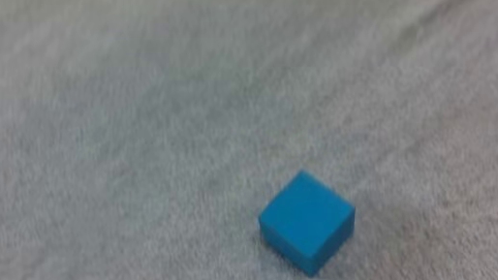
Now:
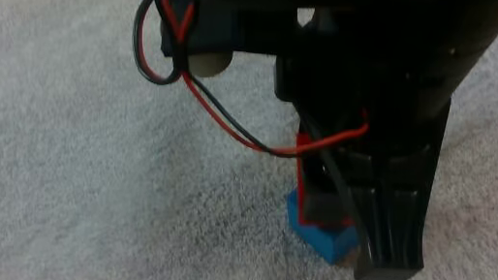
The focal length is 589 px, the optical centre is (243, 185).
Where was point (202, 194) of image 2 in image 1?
[171, 215]
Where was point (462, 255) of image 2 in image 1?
[443, 254]
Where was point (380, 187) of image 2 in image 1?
moved
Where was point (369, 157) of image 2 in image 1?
moved
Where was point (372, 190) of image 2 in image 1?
moved
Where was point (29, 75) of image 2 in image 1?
out of view
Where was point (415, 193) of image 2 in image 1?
moved
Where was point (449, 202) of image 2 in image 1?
[425, 199]
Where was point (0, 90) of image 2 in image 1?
out of view
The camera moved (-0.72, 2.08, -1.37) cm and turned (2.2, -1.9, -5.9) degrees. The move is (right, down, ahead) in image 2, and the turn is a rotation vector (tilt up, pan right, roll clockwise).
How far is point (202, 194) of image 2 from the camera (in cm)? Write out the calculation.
Same point in image 1: (171, 215)
Lens distortion: small
Without the rotation = (171, 215) rotated by (-2.2, 1.9, 5.9) degrees = (187, 231)
Shift in y = 231 - 194 = 37 px
Pixels from centre = 231 - 185 = 46 px
Depth = (focal length * move down - pixels from centre * move ahead) / shift = (589 * 2.08 - 46 * (-1.37)) / 37 = (1225.12 - (-63.02)) / 37 = 1288.14 / 37 = 34.8 cm
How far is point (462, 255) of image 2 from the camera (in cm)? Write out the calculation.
Same point in image 1: (443, 254)
Lens distortion: small
Without the rotation = (443, 254) rotated by (-2.2, 1.9, 5.9) degrees = (457, 300)
Shift in y = 300 - 255 = 45 px
Pixels from centre = 300 - 185 = 115 px
Depth = (focal length * move down - pixels from centre * move ahead) / shift = (589 * 2.08 - 115 * (-1.37)) / 45 = (1225.12 - (-157.55)) / 45 = 1382.67 / 45 = 30.7 cm
